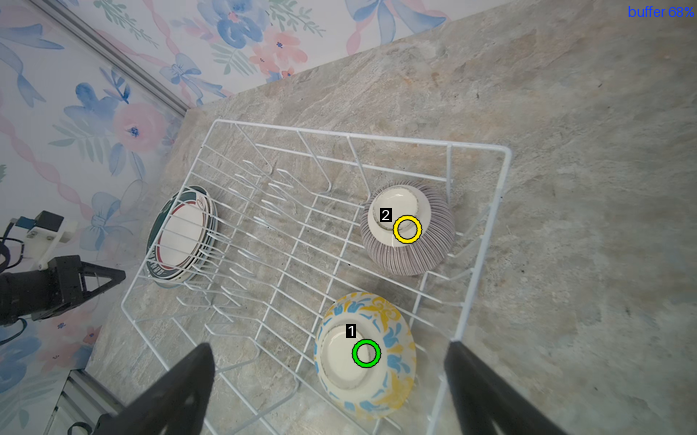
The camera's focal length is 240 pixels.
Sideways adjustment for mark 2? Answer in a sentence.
The off-center distance of mark 2 from the gripper centerline is 8.4cm right.
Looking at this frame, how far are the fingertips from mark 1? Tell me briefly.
Distance from the fingertips to mark 1: 15.9cm.
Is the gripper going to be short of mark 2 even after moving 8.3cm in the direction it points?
yes
